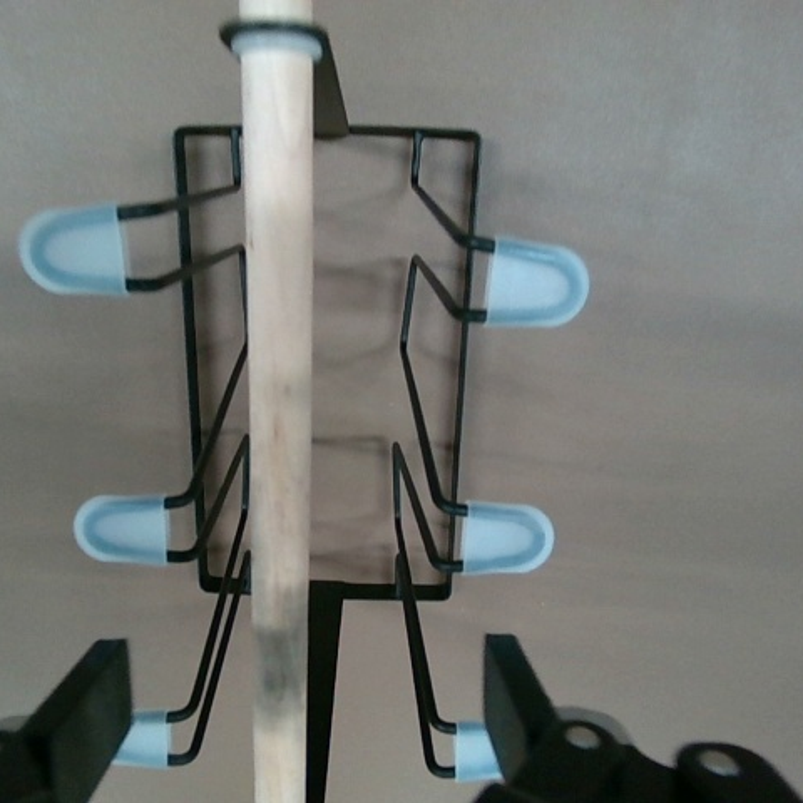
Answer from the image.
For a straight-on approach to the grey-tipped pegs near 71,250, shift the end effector 5.3 cm to the left and 9.9 cm up.
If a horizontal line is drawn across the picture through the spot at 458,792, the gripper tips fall above it.
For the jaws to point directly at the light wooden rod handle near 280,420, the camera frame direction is up.
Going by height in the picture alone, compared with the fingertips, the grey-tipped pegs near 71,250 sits higher.
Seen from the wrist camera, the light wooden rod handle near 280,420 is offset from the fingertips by 0.4 cm to the left.
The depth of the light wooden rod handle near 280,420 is 13.4 cm.
